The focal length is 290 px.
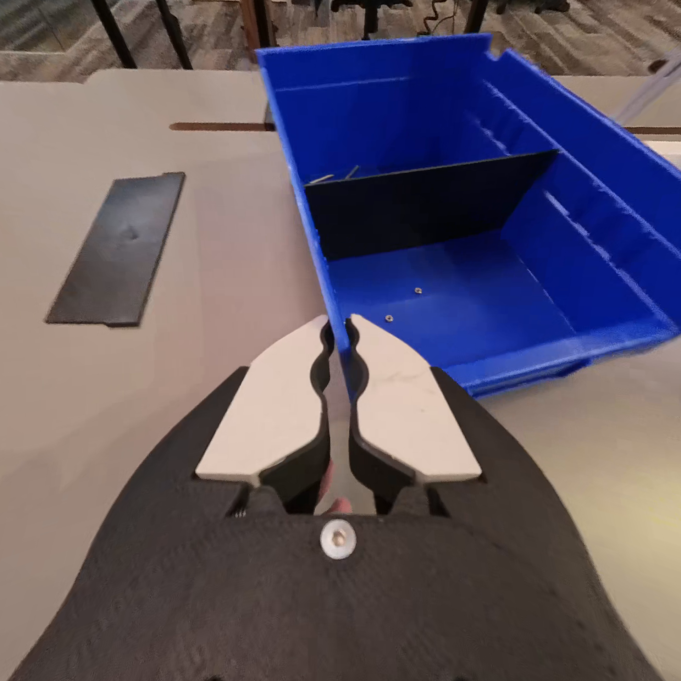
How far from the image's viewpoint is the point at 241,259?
10.21 inches

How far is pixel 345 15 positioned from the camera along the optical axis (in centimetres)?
262.0

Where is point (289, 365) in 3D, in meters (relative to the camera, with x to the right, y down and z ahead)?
(-0.017, 0.008, 0.094)

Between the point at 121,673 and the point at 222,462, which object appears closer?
the point at 121,673

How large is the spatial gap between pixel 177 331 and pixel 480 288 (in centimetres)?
25.1

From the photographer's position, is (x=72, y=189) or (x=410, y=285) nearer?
(x=410, y=285)

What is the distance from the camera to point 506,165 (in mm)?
209

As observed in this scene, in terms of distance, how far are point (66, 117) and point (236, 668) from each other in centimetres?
58.8

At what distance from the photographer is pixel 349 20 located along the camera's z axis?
8.397 ft

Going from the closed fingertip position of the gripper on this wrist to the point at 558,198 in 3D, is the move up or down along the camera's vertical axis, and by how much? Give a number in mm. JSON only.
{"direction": "up", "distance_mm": 100}

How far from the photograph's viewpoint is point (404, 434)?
72 millimetres

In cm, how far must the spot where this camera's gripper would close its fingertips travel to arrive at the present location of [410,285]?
12.5

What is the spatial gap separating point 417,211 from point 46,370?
30.0 centimetres

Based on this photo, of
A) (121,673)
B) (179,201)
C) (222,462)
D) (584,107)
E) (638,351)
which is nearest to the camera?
(121,673)

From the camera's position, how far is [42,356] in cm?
21.1

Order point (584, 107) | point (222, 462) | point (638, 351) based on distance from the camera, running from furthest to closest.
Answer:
1. point (584, 107)
2. point (638, 351)
3. point (222, 462)

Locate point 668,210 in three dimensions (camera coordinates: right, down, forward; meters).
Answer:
(0.193, -0.077, 0.168)

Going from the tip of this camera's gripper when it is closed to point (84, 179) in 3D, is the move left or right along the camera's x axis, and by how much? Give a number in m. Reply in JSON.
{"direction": "left", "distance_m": 0.279}

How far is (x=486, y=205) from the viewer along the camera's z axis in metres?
0.243

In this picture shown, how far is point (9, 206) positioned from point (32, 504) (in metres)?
0.306

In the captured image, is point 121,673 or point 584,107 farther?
point 584,107

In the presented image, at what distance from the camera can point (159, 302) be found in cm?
23.6

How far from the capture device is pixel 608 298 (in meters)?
0.200

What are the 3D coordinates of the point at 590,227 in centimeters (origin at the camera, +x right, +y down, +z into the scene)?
(18.0, -8.1, 20.5)

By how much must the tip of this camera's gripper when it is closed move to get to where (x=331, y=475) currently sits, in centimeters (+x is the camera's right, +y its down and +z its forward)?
(-0.5, 9.3, 3.3)

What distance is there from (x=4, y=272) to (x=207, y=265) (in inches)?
6.84

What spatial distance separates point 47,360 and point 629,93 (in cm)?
79.2
